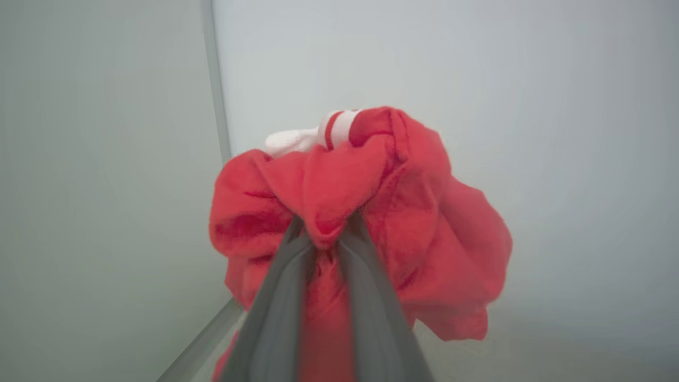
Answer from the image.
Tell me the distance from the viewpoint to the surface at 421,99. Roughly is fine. 49 cm
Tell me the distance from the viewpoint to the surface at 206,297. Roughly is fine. 63 cm
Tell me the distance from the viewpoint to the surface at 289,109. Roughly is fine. 60 cm
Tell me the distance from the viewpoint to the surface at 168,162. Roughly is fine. 50 cm
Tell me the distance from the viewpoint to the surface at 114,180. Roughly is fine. 42 cm
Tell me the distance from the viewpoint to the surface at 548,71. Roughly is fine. 40 cm
